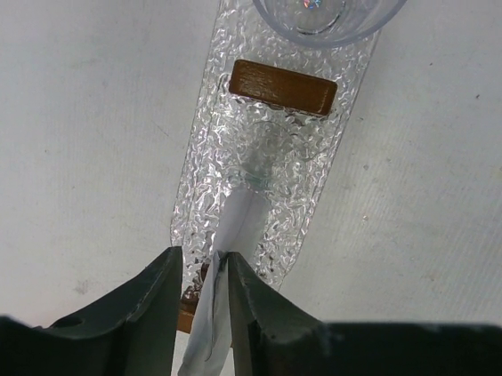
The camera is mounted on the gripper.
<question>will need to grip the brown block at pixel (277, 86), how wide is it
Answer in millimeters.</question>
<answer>19</answer>
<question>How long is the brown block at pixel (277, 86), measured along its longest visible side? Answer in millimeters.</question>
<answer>58</answer>
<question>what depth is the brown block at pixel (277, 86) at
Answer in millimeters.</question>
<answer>194</answer>
